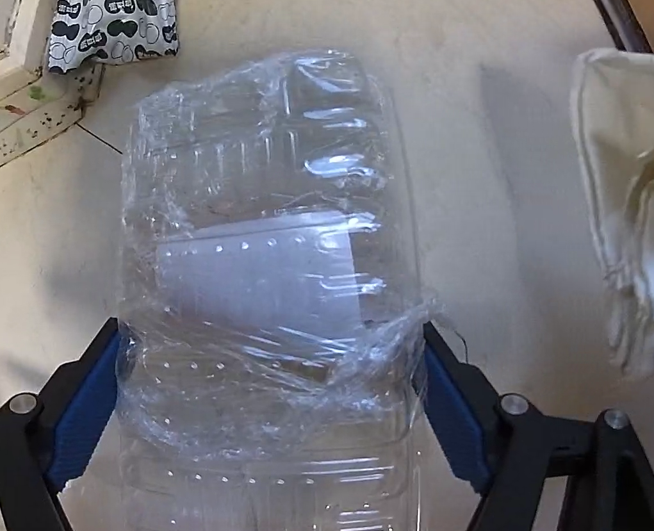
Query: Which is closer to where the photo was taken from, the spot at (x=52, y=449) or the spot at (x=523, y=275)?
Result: The spot at (x=52, y=449)
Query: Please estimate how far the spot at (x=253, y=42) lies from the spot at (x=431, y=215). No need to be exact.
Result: Approximately 10 cm
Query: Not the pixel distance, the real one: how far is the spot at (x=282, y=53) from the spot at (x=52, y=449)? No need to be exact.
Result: Approximately 15 cm
